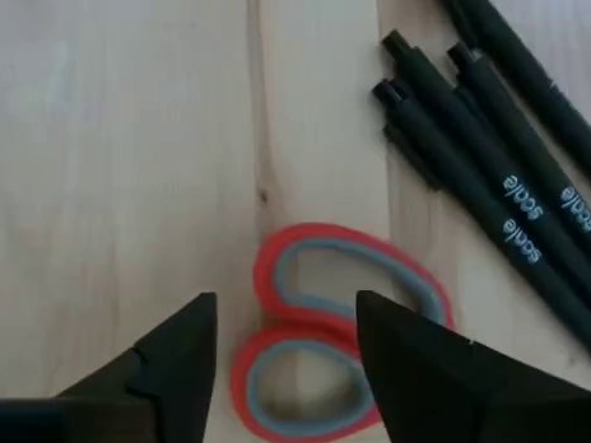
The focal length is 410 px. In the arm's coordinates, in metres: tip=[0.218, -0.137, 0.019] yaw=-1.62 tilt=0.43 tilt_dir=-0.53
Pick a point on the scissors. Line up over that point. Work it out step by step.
Scissors: pixel (313, 329)
Going straight down, the gripper lands at: (257, 292)
Offset right in the picture ≈ 0.021 m
Offset up in the picture ≈ -0.013 m
Picture right, in the arm's axes = (cos(yaw), sin(yaw)) = (cos(-1.62), sin(-1.62)) = (-0.049, -0.999)
Picture up, in the arm's axes = (-sin(yaw), cos(yaw)) = (0.999, -0.049)
Move = offset right × picture right + offset up × picture up = 0.021 × (-0.049, -0.999) + (-0.013) × (0.999, -0.049) = (-0.014, -0.020) m
New position = tip + move = (0.218, -0.137) + (-0.014, -0.020) = (0.204, -0.157) m
Length of the move = √((-0.014)² + (-0.020)²) = 0.024 m
Lined up before moving (within 0.02 m)? 0.024 ≥ 0.02, so no
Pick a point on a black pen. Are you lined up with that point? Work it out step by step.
Black pen: pixel (498, 167)
Going straight down, the gripper lands at: (257, 292)
Offset right in the picture ≈ 0.093 m
Offset up in the picture ≈ 0.045 m
Picture right, in the arm's axes = (cos(yaw), sin(yaw)) = (cos(-1.62), sin(-1.62)) = (-0.049, -0.999)
Picture up, in the arm's axes = (-sin(yaw), cos(yaw)) = (0.999, -0.049)
Move = offset right × picture right + offset up × picture up = 0.093 × (-0.049, -0.999) + 0.045 × (0.999, -0.049) = (0.040, -0.095) m
New position = tip + move = (0.218, -0.137) + (0.040, -0.095) = (0.258, -0.232) m
Length of the move = √(0.040² + (-0.095)²) = 0.103 m
Lined up (within 0.02 m)? 0.103 ≥ 0.02, so no
